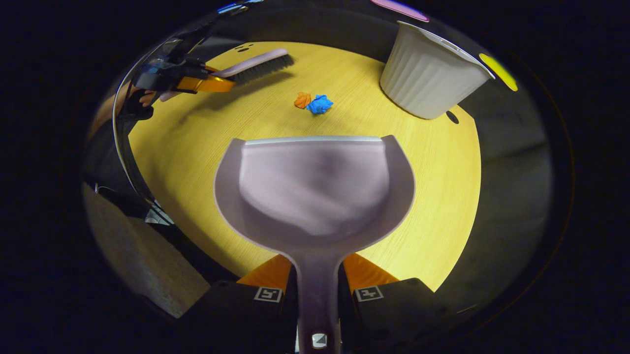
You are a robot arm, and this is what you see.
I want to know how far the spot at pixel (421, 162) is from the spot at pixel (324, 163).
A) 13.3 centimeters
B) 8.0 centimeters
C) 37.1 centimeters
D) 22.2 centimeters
D
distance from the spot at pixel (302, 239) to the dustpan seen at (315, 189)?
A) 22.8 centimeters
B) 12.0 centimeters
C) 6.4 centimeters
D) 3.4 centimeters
C
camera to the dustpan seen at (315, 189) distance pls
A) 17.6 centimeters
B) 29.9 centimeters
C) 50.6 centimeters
A
